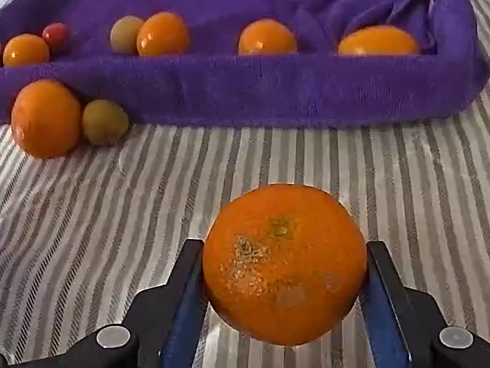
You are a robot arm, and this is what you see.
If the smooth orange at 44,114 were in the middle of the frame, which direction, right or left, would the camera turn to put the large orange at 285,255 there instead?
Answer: Right.
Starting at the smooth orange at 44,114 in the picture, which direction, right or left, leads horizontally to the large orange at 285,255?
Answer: Right.
